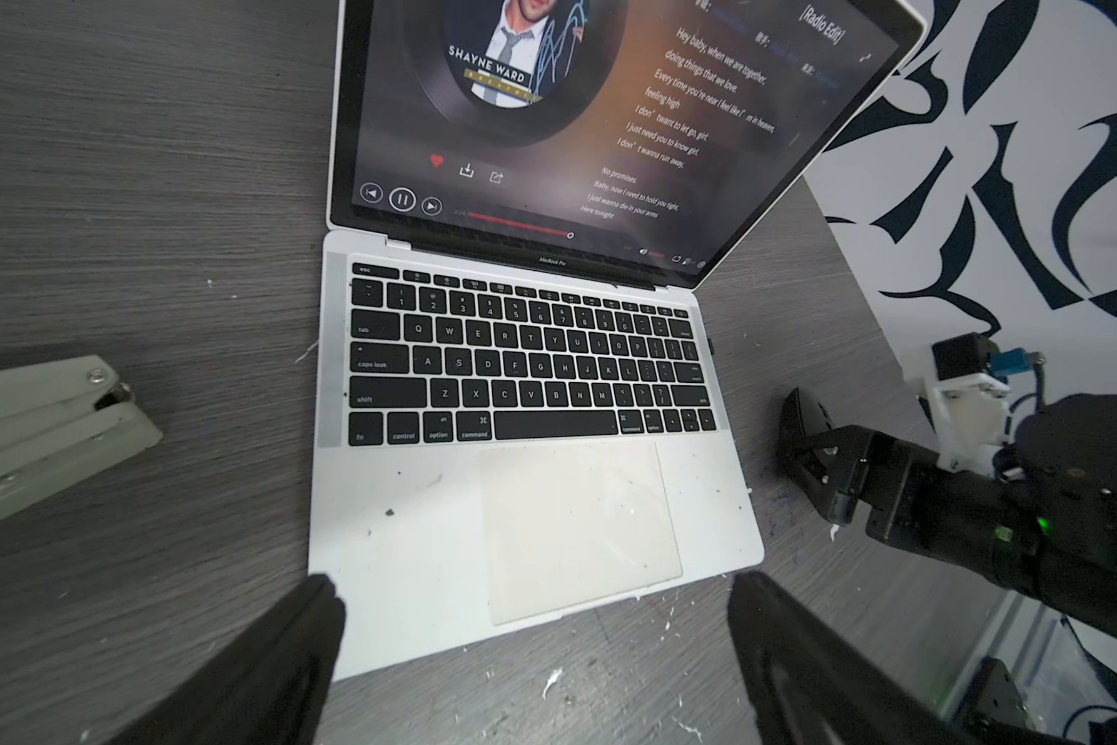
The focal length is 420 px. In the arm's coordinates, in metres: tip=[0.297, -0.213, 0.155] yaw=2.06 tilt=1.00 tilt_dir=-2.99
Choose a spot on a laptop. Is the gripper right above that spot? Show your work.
Laptop: pixel (409, 553)
Spot straight below the gripper: (402, 586)
Gap right in the image: about 0.002 m
Gap up in the image: about 0.014 m
Image right, in the arm's axes = (cos(yaw), sin(yaw)) = (cos(2.06), sin(2.06)) = (-0.470, 0.883)
Image up, in the arm's axes = (-sin(yaw), cos(yaw)) = (-0.883, -0.470)
Move = gap right * image right + gap up * image up = 0.002 * (-0.470, 0.883) + 0.014 * (-0.883, -0.470) = (-0.013, -0.005) m
Goal = tip + move = (0.297, -0.213) + (-0.013, -0.005) = (0.284, -0.218) m
Length of the move = sqrt((-0.013)^2 + (-0.005)^2) = 0.014 m
Lined up (within 0.02 m)? 0.014 < 0.02, so yes
